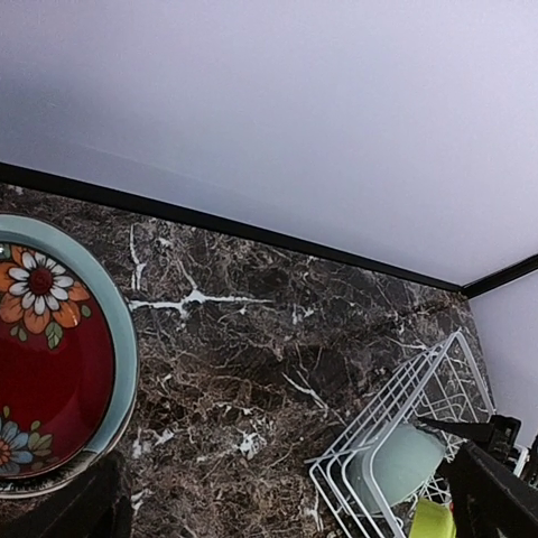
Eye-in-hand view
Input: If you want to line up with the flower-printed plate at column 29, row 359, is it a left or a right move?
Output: Left.
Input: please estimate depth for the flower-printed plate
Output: About 217 millimeters.
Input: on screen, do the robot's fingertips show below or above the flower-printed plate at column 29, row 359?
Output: Below.
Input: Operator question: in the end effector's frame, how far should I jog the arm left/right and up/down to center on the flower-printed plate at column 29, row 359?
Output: Left by 174 millimeters; down by 56 millimeters.
